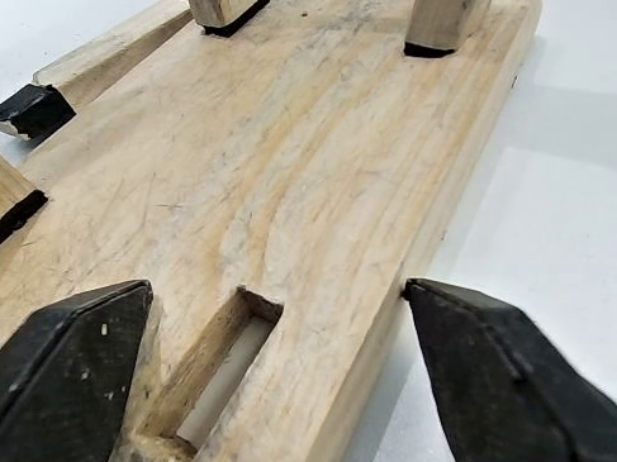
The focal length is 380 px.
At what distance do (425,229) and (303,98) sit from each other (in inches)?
2.66

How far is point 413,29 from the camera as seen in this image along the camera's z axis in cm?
14.5

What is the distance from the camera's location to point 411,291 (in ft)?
0.30

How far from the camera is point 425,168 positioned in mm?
111

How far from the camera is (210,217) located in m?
0.11

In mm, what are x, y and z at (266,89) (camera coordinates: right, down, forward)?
(-16, -52, 148)

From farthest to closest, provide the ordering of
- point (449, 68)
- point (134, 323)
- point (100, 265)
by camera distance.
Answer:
1. point (449, 68)
2. point (100, 265)
3. point (134, 323)

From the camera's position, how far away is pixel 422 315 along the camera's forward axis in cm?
8.7

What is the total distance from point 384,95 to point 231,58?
0.237ft

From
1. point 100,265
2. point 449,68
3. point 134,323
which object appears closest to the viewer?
point 134,323

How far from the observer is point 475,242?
0.446ft

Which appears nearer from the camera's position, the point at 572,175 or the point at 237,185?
the point at 237,185

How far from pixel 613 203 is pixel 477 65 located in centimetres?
6.4

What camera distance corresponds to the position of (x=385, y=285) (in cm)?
8.9

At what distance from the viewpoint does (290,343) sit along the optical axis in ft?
0.27

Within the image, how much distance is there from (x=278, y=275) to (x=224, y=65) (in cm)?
10.9

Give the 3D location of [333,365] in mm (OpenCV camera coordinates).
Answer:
(5, 28, 78)

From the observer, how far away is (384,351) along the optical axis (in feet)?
0.31

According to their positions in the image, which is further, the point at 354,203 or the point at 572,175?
the point at 572,175

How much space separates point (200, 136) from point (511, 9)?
0.12 metres

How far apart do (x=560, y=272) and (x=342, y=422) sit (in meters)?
0.09

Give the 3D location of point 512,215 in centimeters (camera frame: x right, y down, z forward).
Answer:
(7.0, -0.5, 14.0)

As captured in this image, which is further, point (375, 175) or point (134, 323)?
point (375, 175)
